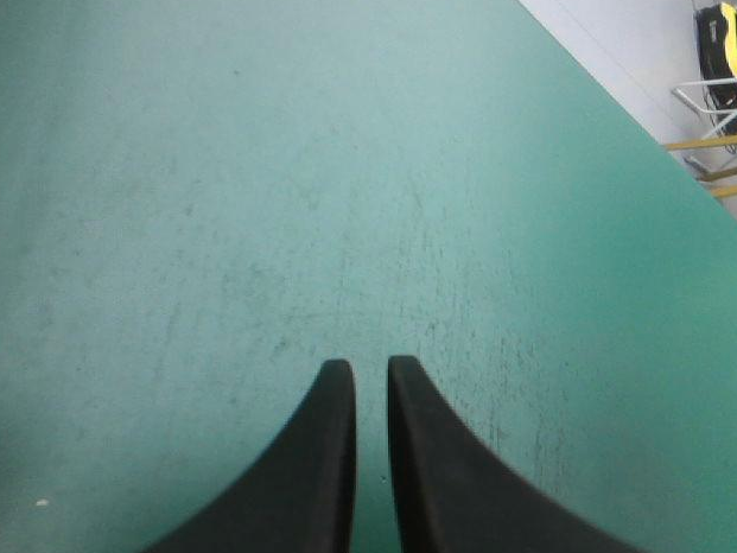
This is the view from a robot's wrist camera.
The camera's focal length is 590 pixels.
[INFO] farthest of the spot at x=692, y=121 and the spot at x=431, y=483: The spot at x=692, y=121.
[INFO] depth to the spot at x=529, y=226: 481 millimetres.
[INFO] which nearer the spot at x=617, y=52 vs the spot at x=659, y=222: The spot at x=659, y=222.
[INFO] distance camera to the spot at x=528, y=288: 459 millimetres.
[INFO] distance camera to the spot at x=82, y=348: 236 millimetres.
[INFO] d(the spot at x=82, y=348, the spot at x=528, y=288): 327 millimetres.
